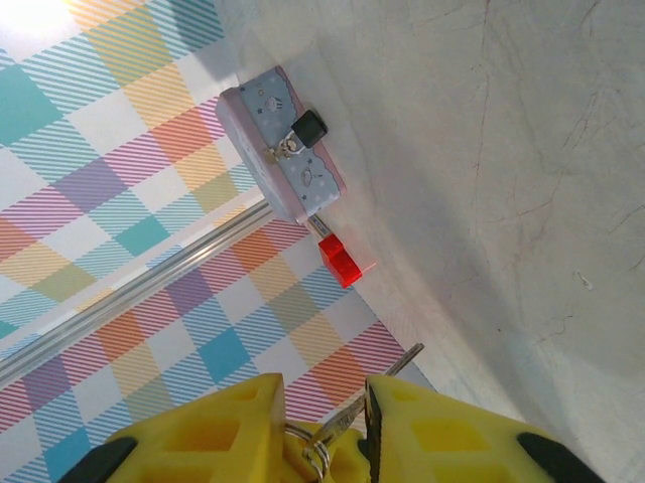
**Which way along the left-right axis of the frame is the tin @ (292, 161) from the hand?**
left

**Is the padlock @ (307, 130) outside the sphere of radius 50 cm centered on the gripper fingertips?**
Nope

